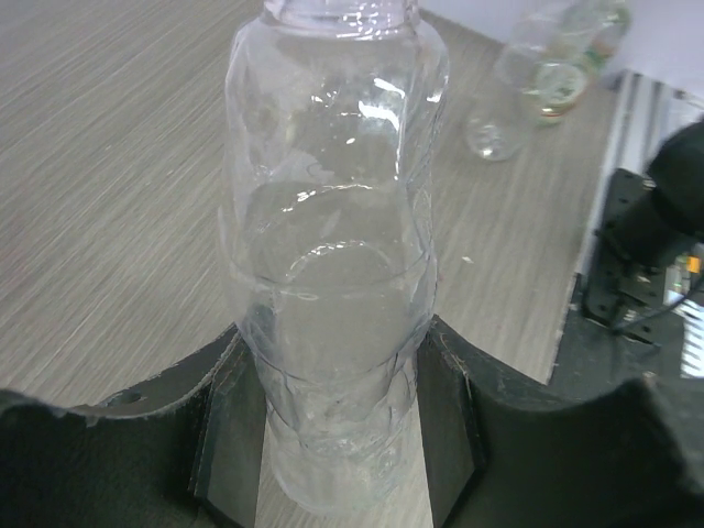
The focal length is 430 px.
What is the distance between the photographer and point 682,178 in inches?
12.56

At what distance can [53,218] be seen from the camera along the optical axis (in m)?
0.350

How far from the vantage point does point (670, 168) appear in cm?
32.5

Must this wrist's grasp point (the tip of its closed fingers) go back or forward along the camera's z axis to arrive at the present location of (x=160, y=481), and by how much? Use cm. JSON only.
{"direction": "back", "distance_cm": 9.1}

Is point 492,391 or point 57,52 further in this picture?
point 57,52

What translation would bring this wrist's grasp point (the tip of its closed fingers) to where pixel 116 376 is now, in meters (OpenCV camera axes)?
(-0.161, 0.058, 0.148)

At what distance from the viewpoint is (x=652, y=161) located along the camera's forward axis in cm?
33.8

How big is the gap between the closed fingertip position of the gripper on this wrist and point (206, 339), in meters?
0.203

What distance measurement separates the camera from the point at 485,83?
0.524 m

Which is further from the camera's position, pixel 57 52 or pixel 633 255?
pixel 57 52

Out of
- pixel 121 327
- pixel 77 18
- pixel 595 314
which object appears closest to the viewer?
pixel 121 327

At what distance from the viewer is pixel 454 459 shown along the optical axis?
82 millimetres

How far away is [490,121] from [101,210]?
370 millimetres

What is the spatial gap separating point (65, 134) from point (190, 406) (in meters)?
0.428

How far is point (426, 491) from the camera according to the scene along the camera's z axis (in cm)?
29.0

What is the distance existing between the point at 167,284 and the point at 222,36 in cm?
32.2

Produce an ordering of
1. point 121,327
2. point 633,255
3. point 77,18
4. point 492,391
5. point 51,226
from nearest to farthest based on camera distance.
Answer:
point 492,391, point 121,327, point 51,226, point 633,255, point 77,18

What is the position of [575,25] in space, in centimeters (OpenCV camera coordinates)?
(18.4, -19.9, 35.2)

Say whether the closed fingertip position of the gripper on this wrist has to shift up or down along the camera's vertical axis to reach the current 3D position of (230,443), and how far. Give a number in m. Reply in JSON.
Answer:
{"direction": "down", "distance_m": 0.017}

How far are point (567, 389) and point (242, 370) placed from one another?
0.321 m

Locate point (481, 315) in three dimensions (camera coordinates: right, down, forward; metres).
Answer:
(0.108, 0.041, 0.363)

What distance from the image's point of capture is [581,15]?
35.4cm

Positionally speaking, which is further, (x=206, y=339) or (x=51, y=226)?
(x=51, y=226)

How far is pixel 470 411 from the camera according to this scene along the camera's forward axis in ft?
0.240

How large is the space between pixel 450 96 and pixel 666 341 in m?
0.334

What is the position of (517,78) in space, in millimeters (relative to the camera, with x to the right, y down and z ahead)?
(148, -168, 384)

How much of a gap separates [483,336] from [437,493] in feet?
0.871
